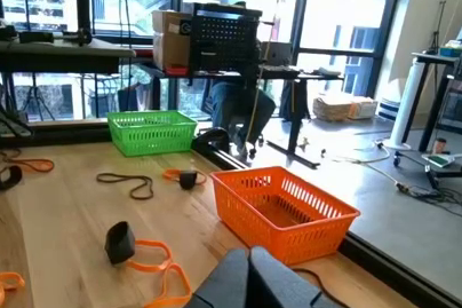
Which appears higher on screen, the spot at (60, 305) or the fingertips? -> the fingertips
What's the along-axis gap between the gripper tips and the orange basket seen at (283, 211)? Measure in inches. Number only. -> 14.3
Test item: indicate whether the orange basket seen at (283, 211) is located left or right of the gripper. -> right
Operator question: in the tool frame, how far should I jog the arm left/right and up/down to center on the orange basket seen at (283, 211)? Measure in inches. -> 3.1 right, 5.3 down
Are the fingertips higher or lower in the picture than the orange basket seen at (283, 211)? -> lower
